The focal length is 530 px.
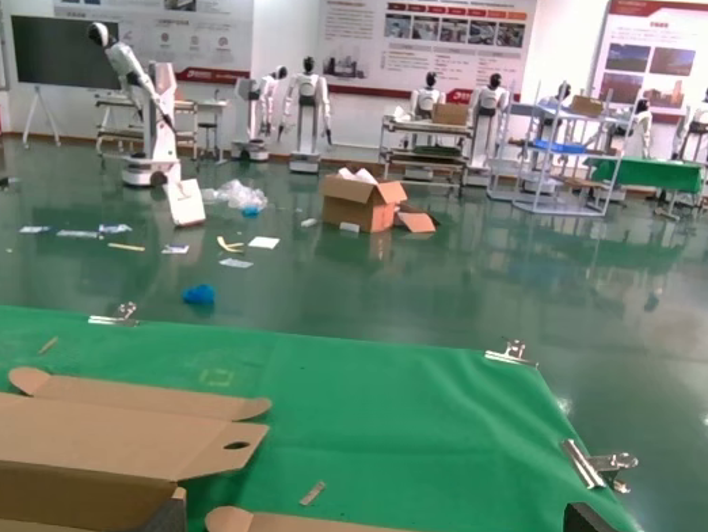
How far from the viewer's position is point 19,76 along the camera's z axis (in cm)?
635.7

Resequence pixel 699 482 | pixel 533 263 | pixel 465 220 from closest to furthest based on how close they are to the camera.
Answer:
pixel 699 482
pixel 533 263
pixel 465 220

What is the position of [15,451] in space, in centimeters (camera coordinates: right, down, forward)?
(-27.9, 15.3, 42.3)

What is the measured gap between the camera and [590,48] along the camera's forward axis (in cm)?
611.1

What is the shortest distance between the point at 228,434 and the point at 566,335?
2.746m

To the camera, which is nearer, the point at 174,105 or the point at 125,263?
the point at 125,263

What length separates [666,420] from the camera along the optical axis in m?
2.113

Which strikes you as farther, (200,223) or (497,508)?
(200,223)

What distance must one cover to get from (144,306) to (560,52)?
217.92 inches

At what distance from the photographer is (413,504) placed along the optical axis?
47.7 centimetres

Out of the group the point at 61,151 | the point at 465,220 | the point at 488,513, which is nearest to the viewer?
the point at 488,513

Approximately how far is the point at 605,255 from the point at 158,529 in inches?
187.14

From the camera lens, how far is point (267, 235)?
4056 millimetres

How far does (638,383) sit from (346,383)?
2187 mm

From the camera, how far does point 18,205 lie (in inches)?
163.95

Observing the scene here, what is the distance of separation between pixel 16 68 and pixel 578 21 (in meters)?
6.567

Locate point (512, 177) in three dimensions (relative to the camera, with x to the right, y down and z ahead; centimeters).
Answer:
(188.6, -105.8, 643.3)

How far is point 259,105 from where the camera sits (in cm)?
639.7

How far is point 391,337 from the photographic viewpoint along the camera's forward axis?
2657 millimetres

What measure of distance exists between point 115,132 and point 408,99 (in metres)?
3.500

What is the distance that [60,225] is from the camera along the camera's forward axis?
377.6 centimetres

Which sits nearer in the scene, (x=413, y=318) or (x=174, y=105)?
(x=413, y=318)

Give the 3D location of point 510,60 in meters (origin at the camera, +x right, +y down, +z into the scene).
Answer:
(1.795, -2.356, 6.206)
